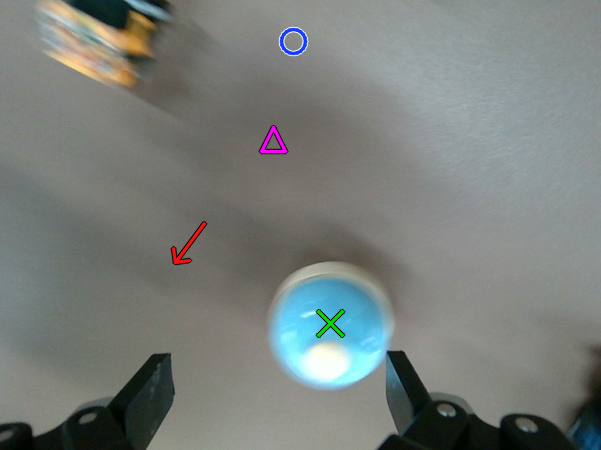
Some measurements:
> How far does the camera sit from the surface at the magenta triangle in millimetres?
180
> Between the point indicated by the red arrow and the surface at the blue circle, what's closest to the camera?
surface at the blue circle
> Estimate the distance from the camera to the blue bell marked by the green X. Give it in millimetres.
172
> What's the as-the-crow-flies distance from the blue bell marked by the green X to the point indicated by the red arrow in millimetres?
98
